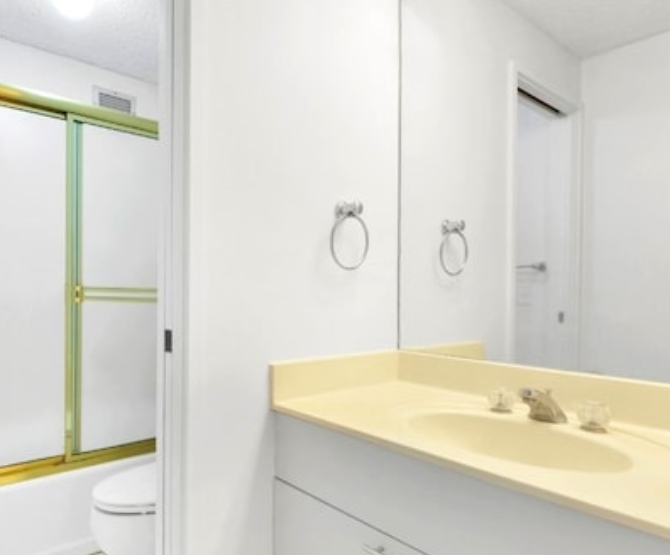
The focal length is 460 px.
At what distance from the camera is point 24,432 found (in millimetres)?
1918

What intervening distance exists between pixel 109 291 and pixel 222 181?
1361mm

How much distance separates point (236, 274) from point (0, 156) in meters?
1.50

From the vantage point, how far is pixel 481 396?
1417 mm

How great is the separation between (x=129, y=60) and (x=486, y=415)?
246 centimetres

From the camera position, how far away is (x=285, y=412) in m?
1.23

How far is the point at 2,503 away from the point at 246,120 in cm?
177

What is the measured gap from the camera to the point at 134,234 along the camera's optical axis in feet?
7.59

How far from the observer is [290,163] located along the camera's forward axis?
133cm

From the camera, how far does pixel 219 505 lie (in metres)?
1.15

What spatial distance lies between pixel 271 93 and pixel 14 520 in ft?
6.25

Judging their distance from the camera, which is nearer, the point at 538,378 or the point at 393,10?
the point at 538,378

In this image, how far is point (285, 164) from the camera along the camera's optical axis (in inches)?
51.9

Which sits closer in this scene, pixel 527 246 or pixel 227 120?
pixel 227 120

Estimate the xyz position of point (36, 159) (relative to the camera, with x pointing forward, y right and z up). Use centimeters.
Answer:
(203, -135, 53)

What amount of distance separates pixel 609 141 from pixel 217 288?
1060 mm

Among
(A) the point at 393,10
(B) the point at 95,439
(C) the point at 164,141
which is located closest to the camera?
(C) the point at 164,141

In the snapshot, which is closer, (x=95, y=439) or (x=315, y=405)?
(x=315, y=405)

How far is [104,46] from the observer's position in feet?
7.65

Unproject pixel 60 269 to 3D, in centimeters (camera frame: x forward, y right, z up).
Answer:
(207, -128, 3)

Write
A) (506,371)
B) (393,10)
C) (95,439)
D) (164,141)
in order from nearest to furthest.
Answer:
(164,141), (506,371), (393,10), (95,439)

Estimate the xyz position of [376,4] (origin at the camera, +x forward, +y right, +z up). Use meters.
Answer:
(1.62, 0.13, 0.91)

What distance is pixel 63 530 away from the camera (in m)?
1.85
